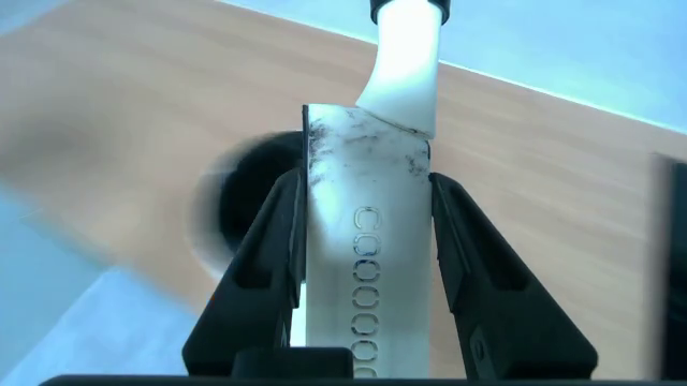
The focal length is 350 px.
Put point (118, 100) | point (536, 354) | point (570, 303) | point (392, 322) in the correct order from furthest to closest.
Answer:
point (118, 100)
point (570, 303)
point (392, 322)
point (536, 354)

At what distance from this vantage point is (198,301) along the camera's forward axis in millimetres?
430

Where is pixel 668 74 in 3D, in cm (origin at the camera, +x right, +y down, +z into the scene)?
(47.7, -16.8, 50.5)

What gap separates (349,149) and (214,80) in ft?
2.13

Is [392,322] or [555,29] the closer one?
[392,322]

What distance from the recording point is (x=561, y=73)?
1.883ft

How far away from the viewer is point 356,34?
2.430 feet

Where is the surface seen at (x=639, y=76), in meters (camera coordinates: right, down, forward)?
(0.453, -0.172, 0.526)

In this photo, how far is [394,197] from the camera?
12.5cm

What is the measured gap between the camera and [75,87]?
703 millimetres

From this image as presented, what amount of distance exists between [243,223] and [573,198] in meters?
0.47

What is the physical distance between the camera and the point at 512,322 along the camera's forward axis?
0.238 feet

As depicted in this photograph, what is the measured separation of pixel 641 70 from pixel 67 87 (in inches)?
40.38

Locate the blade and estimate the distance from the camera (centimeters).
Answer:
(370, 193), 12.4 centimeters

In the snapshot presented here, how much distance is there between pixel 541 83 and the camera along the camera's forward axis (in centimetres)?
60.4

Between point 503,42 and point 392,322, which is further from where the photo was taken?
point 503,42

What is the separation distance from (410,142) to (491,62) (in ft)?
1.95

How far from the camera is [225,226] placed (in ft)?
0.87
